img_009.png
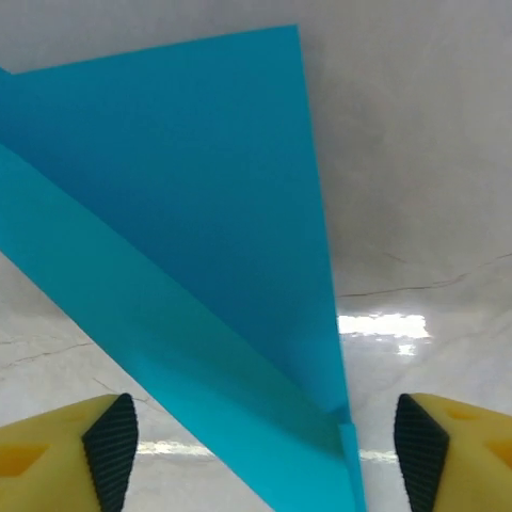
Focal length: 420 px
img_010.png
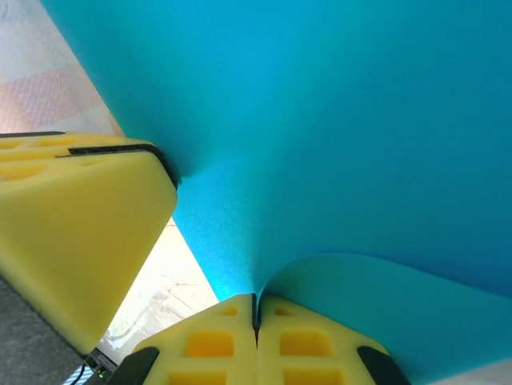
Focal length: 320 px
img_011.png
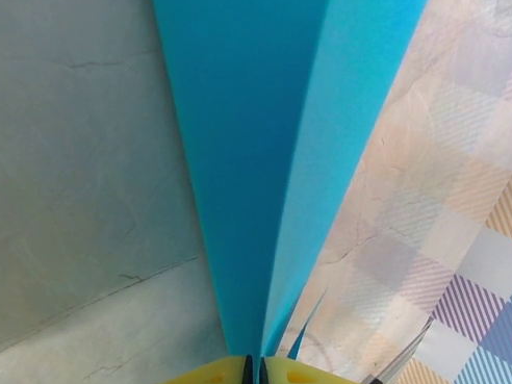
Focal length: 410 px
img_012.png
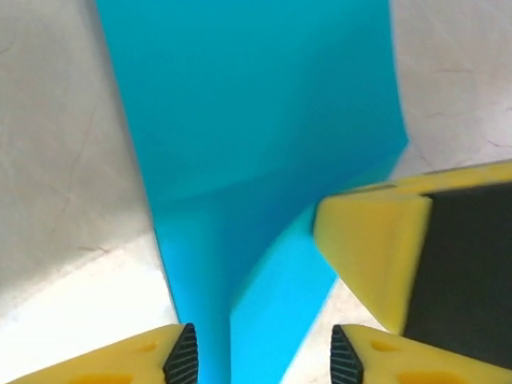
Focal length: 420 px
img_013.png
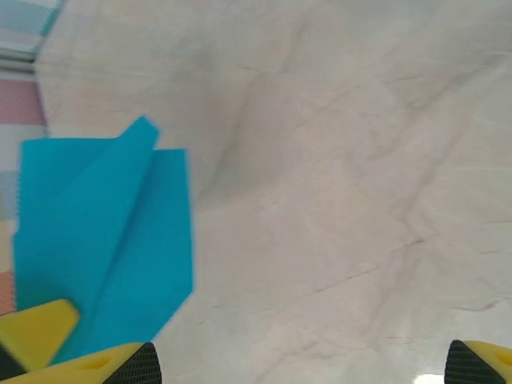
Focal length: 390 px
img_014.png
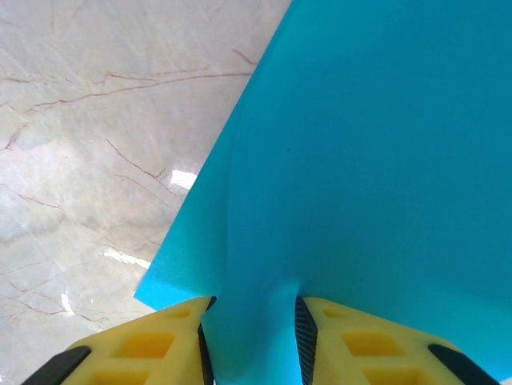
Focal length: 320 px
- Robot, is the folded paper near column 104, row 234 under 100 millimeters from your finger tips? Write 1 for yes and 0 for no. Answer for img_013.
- 0
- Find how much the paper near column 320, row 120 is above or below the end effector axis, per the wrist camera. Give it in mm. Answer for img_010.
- In the tool frame, the up-or-down offset from the tool line to the paper near column 320, row 120 is 60 millimeters up.
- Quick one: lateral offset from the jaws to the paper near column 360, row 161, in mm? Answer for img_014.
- The horizontal offset in the image from the tool tip to the paper near column 360, row 161 is 23 millimeters right.
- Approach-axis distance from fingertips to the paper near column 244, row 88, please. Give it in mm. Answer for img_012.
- The axial distance from the jaws to the paper near column 244, row 88 is 57 millimeters.
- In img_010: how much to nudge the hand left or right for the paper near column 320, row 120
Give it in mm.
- Seen from the wrist camera, the paper near column 320, row 120 is offset from the fingertips by 10 millimeters right.
